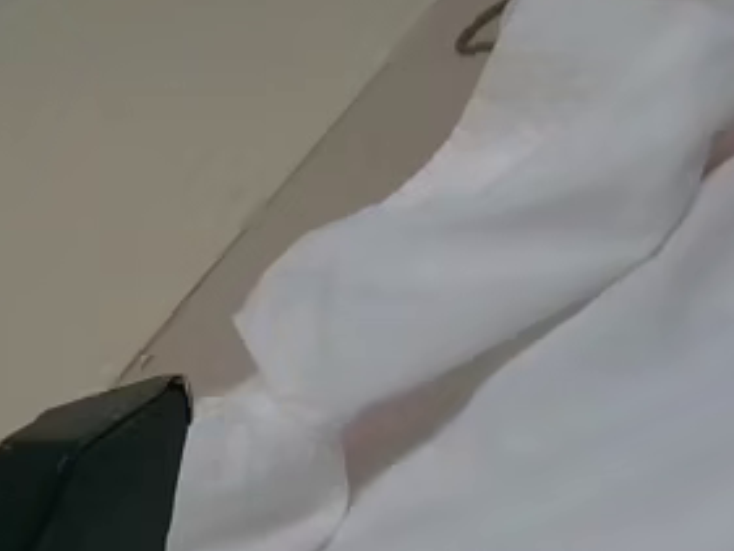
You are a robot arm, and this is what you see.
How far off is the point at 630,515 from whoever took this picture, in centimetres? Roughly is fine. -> Roughly 24 cm from the viewpoint.
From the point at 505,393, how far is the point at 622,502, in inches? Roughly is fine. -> 2 in or so.
